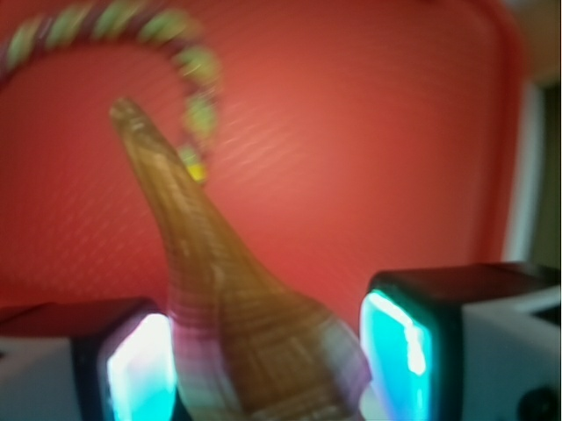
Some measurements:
How far into the scene is the surface at (425, 154), counting from the camera?
A. 7.9 inches
B. 5.4 inches
C. 3.8 inches

A

What's the 3D distance the surface at (407, 75) to the surface at (407, 40)?
A. 1.0 inches
B. 4.6 inches
C. 2.2 inches

A

Is the surface at (232, 76) less than 10 inches out from the lens?
A. Yes
B. No

A

What's the camera depth reading for the surface at (327, 193)?
A. 7.5 inches
B. 15.8 inches

A

Please determine how far apart the surface at (232, 76) and the surface at (425, 154) are.
A. 11.9 inches
B. 5.6 inches
C. 25.4 inches

B

What's the distance between the surface at (327, 193) and the surface at (243, 20)?
A. 4.8 inches
B. 10.3 inches

A

